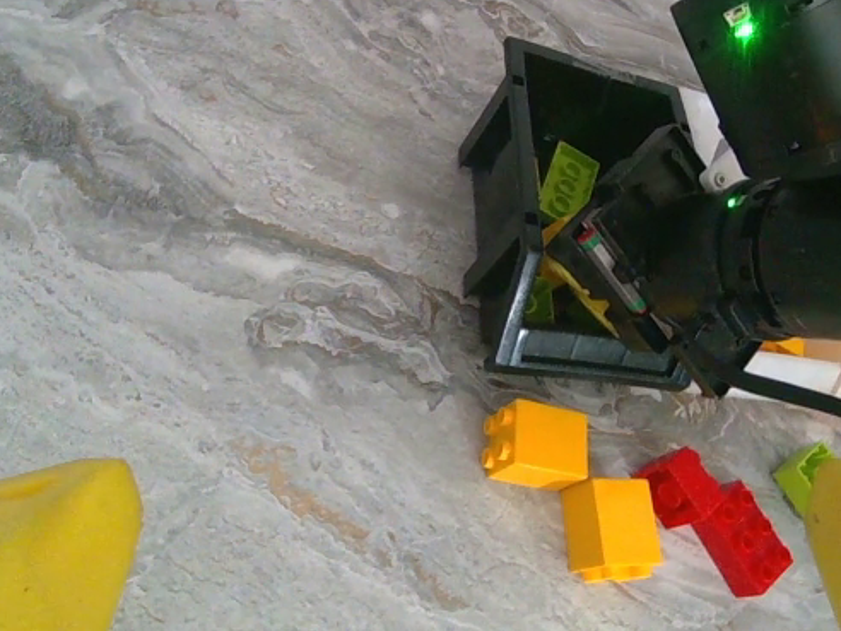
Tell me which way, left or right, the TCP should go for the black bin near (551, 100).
right
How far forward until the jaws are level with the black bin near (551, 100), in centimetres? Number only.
33.9
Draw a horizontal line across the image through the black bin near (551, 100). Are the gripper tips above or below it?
below
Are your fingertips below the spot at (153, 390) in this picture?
yes
